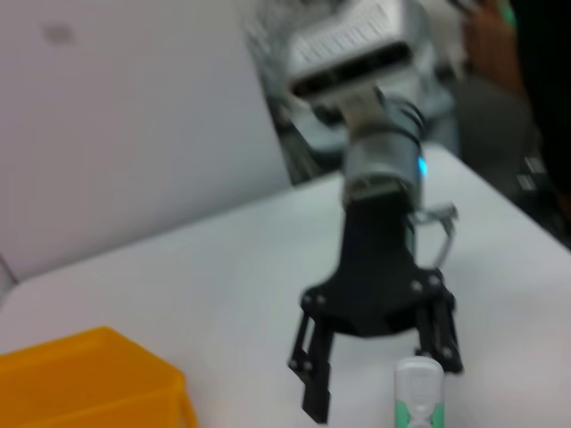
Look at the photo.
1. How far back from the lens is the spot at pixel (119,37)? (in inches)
That's 25.2in.
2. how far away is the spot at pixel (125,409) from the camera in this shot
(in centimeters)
39.6cm.
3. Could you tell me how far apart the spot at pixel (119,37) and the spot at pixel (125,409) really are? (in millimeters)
I get 432mm.
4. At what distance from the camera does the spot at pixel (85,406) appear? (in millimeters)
I'd say 396mm.
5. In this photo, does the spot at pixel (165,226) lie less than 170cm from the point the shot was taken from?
Yes
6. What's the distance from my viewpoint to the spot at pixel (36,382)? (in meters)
Roughly 0.382m.
